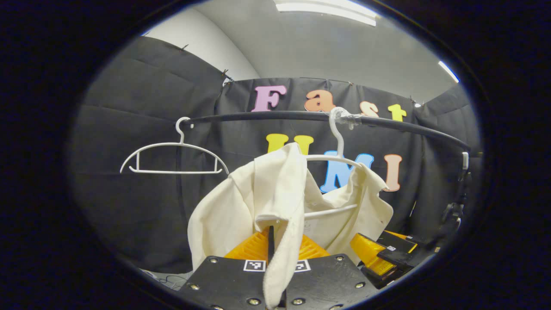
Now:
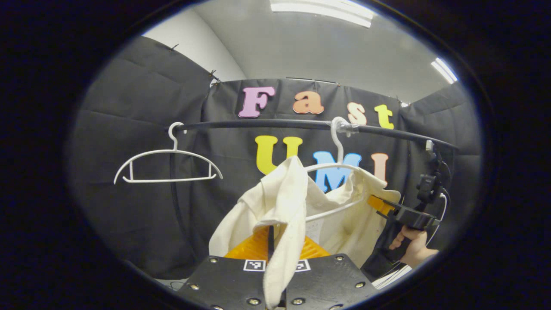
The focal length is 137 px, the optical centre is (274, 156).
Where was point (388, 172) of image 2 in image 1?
[402, 175]
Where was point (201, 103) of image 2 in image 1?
[214, 102]
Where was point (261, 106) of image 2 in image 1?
[273, 104]
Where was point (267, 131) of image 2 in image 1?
[279, 129]
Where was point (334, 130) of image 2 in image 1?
[333, 120]
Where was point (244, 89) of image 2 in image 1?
[256, 88]
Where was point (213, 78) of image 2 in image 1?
[226, 77]
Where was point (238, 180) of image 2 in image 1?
hidden
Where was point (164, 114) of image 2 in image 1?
[177, 111]
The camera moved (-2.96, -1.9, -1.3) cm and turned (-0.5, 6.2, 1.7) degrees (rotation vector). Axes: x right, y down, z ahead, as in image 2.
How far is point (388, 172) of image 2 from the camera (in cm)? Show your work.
In image 1: (402, 175)
Lens distortion: too large to triangulate
Depth ≈ 79.9 cm
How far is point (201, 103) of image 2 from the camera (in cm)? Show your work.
In image 1: (214, 102)
Lens distortion: too large to triangulate
Depth ≈ 106.2 cm
